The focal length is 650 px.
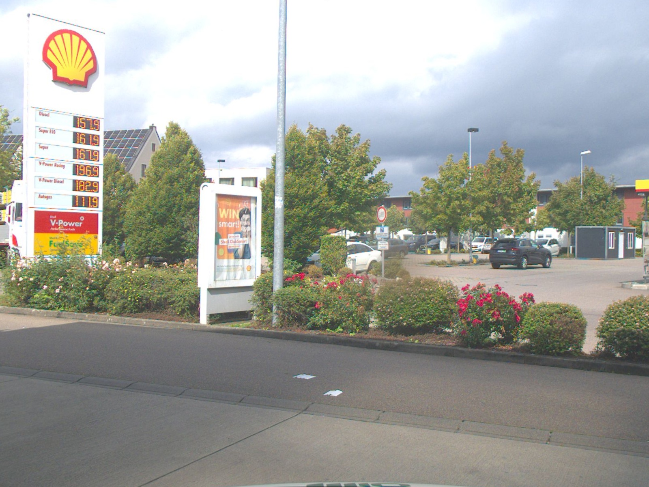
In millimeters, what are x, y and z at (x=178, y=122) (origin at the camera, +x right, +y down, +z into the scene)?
(-7612, -5988, 34099)

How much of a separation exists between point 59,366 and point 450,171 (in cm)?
3228

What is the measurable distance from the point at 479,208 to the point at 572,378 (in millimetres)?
32279

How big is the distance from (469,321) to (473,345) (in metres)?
0.34

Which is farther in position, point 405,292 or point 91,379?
point 405,292

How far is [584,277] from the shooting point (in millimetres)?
28433

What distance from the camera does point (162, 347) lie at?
1001cm

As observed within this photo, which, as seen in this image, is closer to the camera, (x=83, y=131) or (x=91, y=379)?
(x=91, y=379)

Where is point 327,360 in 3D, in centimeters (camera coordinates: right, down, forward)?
(4, 150, 883)

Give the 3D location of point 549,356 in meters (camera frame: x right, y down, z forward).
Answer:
(2.96, 1.42, 8.64)

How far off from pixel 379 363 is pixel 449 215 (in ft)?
103

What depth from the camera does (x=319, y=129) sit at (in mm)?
31603

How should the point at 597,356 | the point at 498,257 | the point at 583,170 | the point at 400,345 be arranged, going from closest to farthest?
the point at 597,356, the point at 400,345, the point at 498,257, the point at 583,170

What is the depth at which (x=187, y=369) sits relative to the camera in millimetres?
8176

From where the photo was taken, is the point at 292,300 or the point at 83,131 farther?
the point at 83,131

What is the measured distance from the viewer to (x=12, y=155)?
68.0m

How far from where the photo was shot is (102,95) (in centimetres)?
1795

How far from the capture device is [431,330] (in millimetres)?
10697

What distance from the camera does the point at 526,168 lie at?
1683 inches

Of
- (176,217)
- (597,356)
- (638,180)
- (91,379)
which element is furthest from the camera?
(176,217)

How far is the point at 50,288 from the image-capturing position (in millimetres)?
14238

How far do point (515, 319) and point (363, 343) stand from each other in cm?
227

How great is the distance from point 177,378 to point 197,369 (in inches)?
21.7
